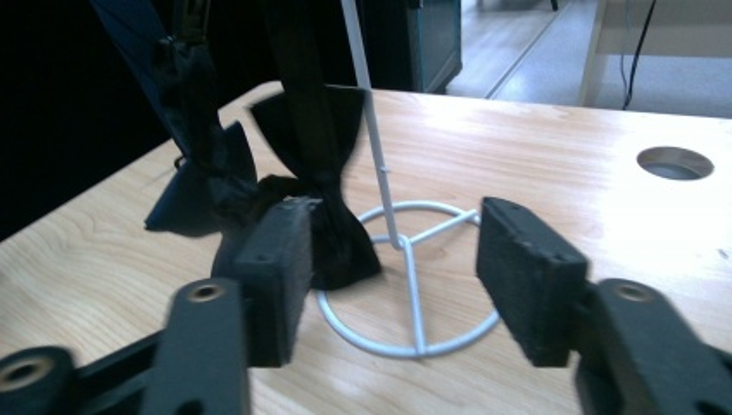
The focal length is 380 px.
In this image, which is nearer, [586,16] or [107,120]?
[107,120]

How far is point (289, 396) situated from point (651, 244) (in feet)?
0.818

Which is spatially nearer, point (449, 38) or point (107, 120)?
point (107, 120)

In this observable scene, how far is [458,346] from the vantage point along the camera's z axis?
21.3 centimetres

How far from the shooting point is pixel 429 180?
339 millimetres

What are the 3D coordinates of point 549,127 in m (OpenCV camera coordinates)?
(0.186, -0.081, 0.373)

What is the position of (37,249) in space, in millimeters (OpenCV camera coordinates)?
(-324, 41, 368)

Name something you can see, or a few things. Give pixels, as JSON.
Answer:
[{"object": "bow ties", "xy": [316, 172]}]

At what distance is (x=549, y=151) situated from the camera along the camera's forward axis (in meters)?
0.343

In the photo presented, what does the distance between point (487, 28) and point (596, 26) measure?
1.606m

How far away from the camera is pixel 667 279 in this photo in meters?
0.225

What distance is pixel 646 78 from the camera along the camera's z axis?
1689 millimetres

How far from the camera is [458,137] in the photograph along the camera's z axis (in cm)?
38.7

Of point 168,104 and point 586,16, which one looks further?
point 586,16

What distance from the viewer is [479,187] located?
320mm

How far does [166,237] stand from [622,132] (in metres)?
0.434

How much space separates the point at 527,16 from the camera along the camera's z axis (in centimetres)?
267.0
